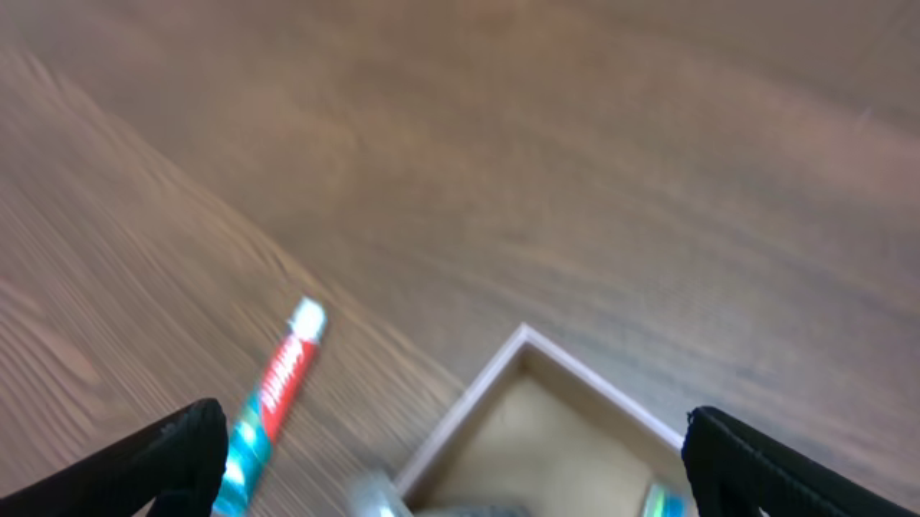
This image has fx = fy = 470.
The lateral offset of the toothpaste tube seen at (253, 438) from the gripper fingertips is 5.5 in to the left.
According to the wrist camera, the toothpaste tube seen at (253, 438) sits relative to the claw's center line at 6.9 in down.
